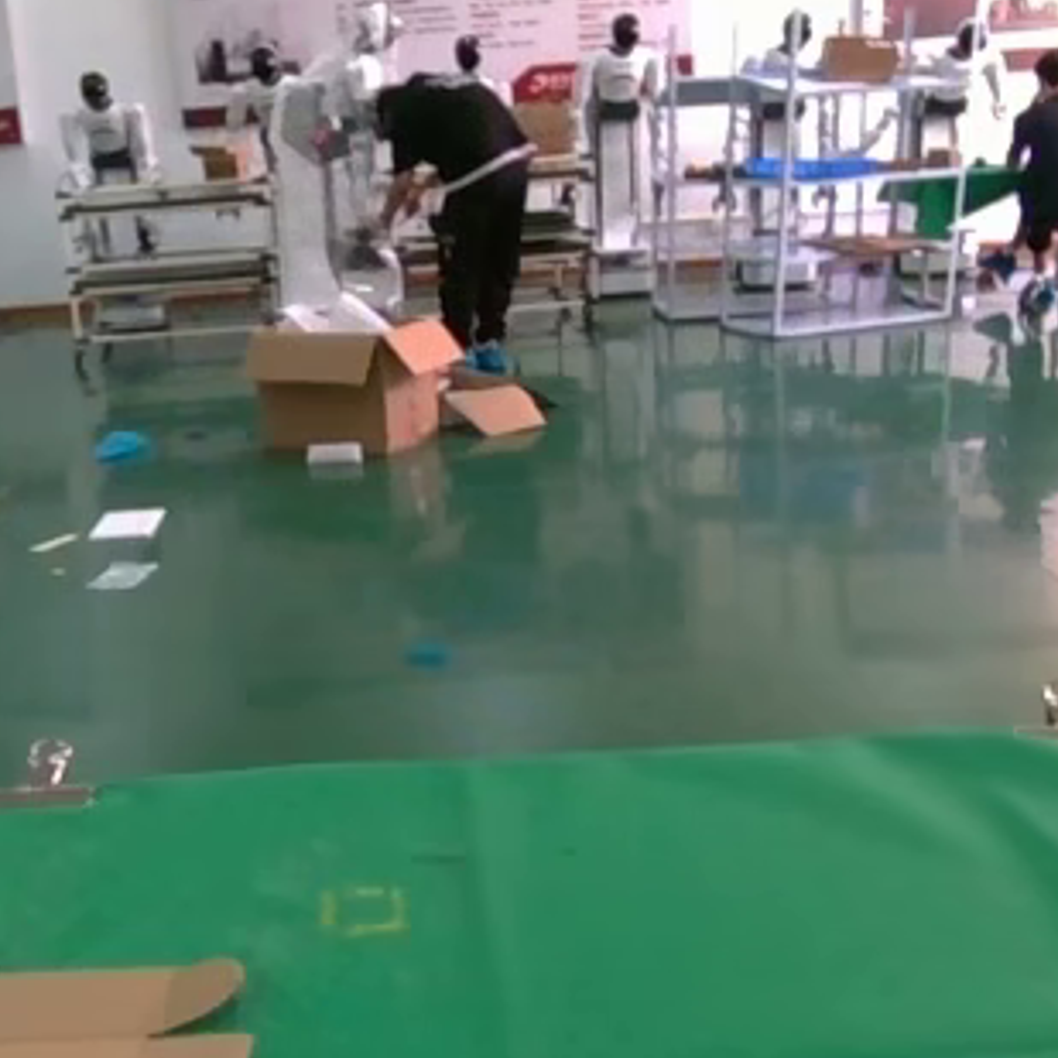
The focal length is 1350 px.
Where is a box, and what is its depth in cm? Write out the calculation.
Position in the image: (330, 385)
Edge pixels: (259, 393), (437, 385)
Apparent size = sqrt((437 - 259)**2 + (393 - 385)**2) = 178 px
Physical size ~ 63.4 cm
Depth = focal length * physical size / apparent size = 1350 * 63.4 / 178 = 480.8 cm
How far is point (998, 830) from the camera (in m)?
0.66
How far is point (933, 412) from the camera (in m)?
4.77
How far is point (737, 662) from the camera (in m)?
2.88
